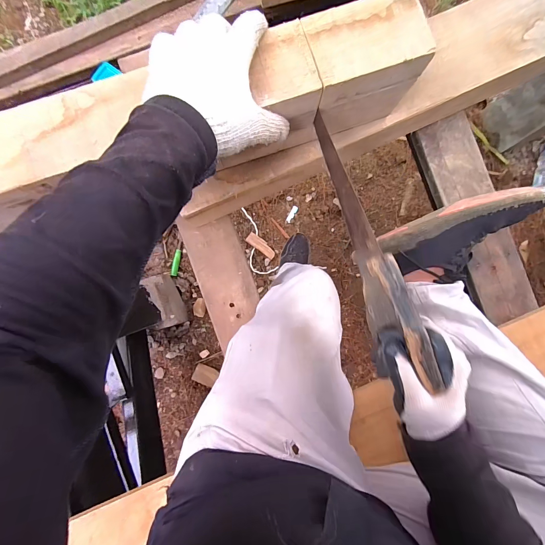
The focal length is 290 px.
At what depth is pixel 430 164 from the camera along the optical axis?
19.78 inches

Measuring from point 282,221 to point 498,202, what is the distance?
925 mm

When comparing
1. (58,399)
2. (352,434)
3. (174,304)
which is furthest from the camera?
(174,304)

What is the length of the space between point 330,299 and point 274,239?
2.695ft

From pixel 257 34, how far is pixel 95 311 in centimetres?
29.0

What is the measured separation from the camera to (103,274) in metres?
0.218

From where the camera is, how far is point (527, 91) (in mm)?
1139

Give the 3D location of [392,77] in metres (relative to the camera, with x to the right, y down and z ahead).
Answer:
(0.132, -0.214, 0.323)

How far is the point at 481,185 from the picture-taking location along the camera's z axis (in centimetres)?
50.2

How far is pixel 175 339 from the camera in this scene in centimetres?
124.9

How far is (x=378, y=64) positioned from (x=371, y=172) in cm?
103.2

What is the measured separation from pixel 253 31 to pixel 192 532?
1.619ft

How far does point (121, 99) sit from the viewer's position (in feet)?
0.977

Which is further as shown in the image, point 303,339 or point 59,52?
point 59,52

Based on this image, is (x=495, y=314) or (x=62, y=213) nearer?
(x=62, y=213)

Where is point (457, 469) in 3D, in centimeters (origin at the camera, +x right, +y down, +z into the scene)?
(17.6, 18.8, 28.0)

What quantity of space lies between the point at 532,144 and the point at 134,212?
1829 millimetres

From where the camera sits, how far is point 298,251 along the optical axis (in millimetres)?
964

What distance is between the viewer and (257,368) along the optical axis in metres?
0.369

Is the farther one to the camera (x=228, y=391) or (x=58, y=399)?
(x=228, y=391)

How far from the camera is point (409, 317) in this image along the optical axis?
285 millimetres

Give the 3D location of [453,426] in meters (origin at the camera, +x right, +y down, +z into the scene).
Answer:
(0.175, 0.148, 0.284)

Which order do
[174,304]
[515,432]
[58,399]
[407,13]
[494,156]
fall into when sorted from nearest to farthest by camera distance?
[58,399]
[407,13]
[515,432]
[174,304]
[494,156]
